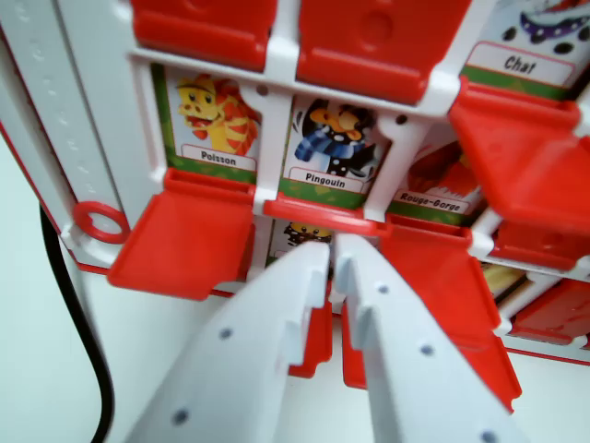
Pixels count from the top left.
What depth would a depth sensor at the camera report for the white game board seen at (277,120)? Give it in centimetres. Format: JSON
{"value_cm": 7.4}
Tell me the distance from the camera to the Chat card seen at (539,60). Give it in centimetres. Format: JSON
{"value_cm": 6.2}
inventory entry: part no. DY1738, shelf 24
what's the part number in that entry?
DY1738
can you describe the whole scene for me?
a red and white game board sits on a pale surface, with cartoon animal cards in its slots, including ones labelled poisson, pingouin, rouge-gorge and chat. some of its red flaps are open and others are shut. two pale gripper fingers come in from the bottom, and a black cable runs along the left side.
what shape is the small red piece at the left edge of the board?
a round ring
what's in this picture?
a pale gripper is reaching over a red and white game board with flip-up flaps and cartoon animal cards labelled in french.
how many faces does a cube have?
a cube has six faces.
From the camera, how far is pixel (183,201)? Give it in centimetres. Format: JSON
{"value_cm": 8.6}
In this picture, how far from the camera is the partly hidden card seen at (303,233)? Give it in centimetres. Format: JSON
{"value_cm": 10.8}
